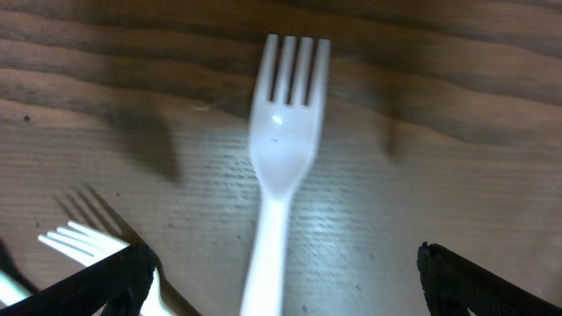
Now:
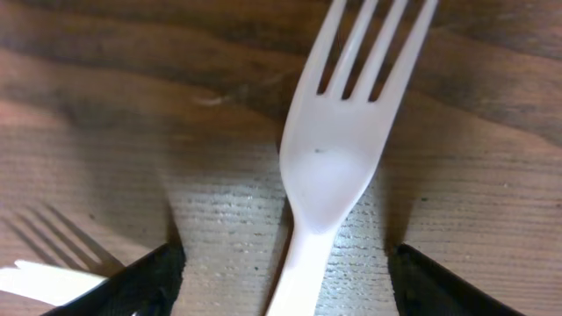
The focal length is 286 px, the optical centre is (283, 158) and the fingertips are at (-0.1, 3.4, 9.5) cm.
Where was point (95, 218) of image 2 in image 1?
[120, 196]
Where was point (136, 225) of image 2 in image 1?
[150, 200]
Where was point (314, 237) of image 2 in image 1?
[275, 203]
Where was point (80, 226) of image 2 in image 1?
[109, 202]
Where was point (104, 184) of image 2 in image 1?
[129, 169]
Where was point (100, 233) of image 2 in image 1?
[123, 208]
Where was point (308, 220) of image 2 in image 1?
[271, 190]
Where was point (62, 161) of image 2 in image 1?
[102, 152]
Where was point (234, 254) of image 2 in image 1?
[221, 224]
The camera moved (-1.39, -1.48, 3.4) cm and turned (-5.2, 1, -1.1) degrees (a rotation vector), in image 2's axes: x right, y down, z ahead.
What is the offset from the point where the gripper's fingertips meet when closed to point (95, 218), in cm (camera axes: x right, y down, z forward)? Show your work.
Same point in image 1: (120, 196)
Lens distortion: small
Corrected for the turn = (120, 196) rotated by (5.2, -1, 1.1) degrees = (114, 167)
Disparity in y = 167 - 218 = -51 px
Pixels from centre = 167 - 158 = 9 px
Depth = (focal length * move down - pixels from centre * move ahead) / disparity = (286 * (-1.48) - 9 * 3.4) / (-51) = (-423.28 - 30.6) / (-51) = -453.88 / (-51) = 8.9 cm
Right of the camera = (x - centre x) * depth / focal length = (95 - 283) * 8.9 / 286 = -5.9 cm
Down from the camera = (y - centre y) * depth / focal length = (218 - 158) * 8.9 / 286 = 1.9 cm
Offset = (right, down, depth) - fingertips = (-5.9, 1.9, 8.9) - (-0.1, 3.4, 9.5) = (-5.8, -1.5, -0.6) cm
Would closing now pinch that exact spot? no
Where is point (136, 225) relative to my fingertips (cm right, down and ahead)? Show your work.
Same point in image 1: (150, 200)
Lens distortion: small
Corrected for the turn = (150, 200) rotated by (5.2, -1, 1.1) degrees = (145, 171)
Disparity in y = 171 - 225 = -54 px
Pixels from centre = 171 - 158 = 13 px
Depth = (focal length * move down - pixels from centre * move ahead) / disparity = (286 * (-1.48) - 13 * 3.4) / (-54) = (-423.28 - 44.2) / (-54) = -467.48 / (-54) = 8.7 cm
Right of the camera = (x - centre x) * depth / focal length = (136 - 283) * 8.7 / 286 = -4.5 cm
Down from the camera = (y - centre y) * depth / focal length = (225 - 158) * 8.7 / 286 = 2.0 cm
Offset = (right, down, depth) - fingertips = (-4.5, 2.0, 8.7) - (-0.1, 3.4, 9.5) = (-4.4, -1.4, -0.8) cm
Would closing now pinch that exact spot? maybe
